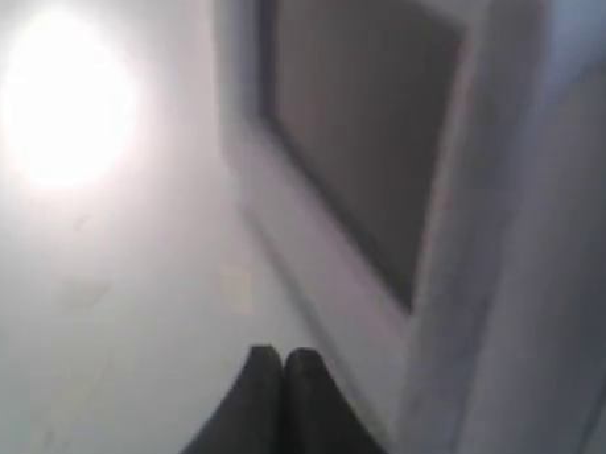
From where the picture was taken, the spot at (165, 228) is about 42.4 cm away.
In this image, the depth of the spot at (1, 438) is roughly 31.2 cm.
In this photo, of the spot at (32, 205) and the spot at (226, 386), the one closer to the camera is the spot at (226, 386).
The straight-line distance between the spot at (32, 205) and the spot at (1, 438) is 18.7 cm.
